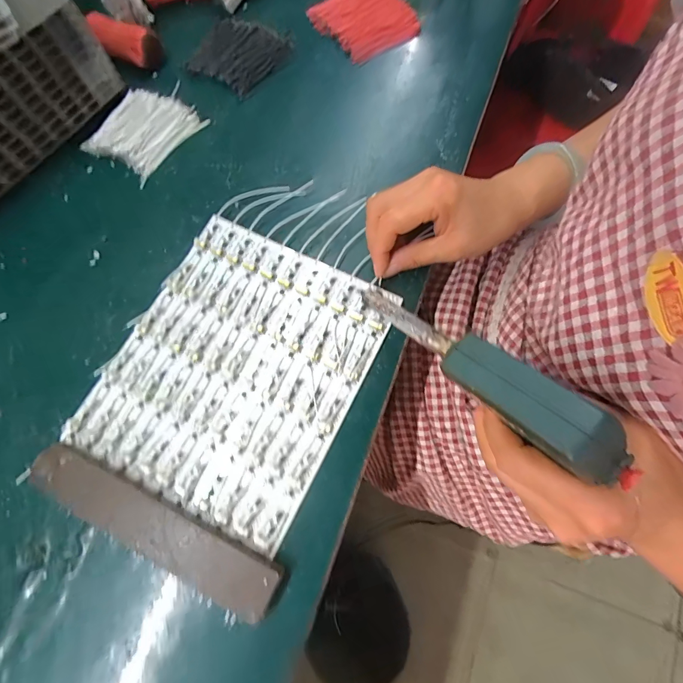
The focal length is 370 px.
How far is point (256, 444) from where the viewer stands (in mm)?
289

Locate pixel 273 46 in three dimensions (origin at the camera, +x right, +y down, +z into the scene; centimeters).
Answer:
(-7.7, -33.5, 42.1)

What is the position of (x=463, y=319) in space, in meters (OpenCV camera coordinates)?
(0.114, -0.021, 0.348)

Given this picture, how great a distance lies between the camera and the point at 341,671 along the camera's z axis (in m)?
0.623

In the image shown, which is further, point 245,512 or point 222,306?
point 222,306

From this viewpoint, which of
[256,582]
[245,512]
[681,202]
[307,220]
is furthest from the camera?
[307,220]

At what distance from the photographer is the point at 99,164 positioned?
1.309 feet

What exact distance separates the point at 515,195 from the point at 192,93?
0.364 m

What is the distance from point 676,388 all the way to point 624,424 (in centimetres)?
4.8

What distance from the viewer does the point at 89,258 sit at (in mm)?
359

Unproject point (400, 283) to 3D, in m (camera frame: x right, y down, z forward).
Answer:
(0.052, -0.051, 0.328)

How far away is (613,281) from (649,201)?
0.133 ft

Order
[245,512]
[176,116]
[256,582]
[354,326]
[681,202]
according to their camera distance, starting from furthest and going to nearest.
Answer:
[176,116] → [354,326] → [245,512] → [256,582] → [681,202]

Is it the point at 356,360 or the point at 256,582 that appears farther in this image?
the point at 356,360

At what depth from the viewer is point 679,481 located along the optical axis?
0.197 meters

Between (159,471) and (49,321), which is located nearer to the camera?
(159,471)

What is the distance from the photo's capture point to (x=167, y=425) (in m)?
0.297

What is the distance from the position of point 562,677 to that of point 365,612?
0.628m

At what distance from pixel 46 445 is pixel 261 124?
14.46 inches

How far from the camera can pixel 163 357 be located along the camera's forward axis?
1.031ft

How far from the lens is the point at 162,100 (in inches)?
15.96

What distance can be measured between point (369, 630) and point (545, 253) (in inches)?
26.56

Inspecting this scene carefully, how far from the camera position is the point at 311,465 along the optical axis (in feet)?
0.921
